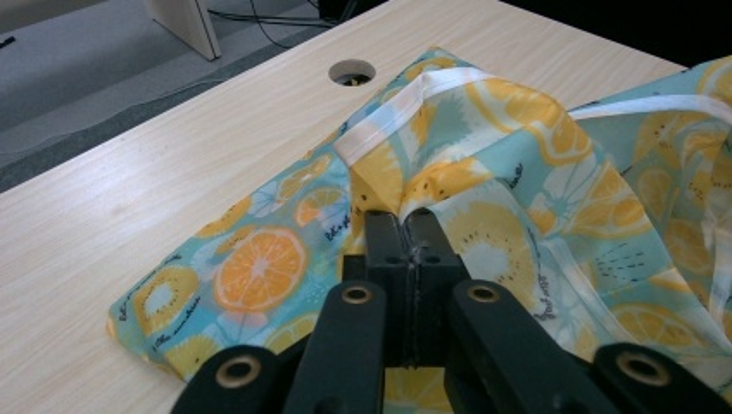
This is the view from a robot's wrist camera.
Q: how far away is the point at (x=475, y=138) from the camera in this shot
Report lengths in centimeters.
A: Approx. 13.4 cm.
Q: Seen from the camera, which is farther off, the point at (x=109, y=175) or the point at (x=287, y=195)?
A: The point at (x=109, y=175).
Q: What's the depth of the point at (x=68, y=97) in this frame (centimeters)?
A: Approx. 145.4 cm.
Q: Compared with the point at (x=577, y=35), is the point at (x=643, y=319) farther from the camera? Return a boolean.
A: False
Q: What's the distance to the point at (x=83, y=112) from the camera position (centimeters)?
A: Approx. 139.5 cm.
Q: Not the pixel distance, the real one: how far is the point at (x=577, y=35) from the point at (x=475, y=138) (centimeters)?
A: Approx. 39.6 cm.
